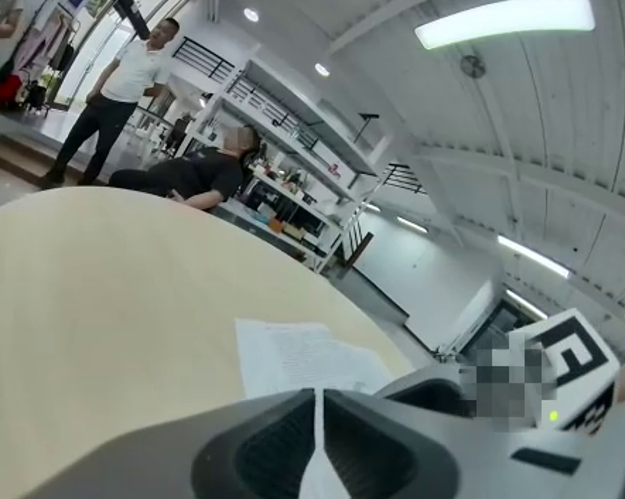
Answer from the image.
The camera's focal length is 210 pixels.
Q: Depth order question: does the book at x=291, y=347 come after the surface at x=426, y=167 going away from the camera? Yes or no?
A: no
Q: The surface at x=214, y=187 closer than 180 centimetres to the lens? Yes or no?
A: yes
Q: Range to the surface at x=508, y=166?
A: 178.3 centimetres
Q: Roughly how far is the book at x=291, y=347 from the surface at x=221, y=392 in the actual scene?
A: 15.9 centimetres
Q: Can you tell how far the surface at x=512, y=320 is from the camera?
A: 396.8 centimetres
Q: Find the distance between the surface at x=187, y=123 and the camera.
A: 437.3 centimetres
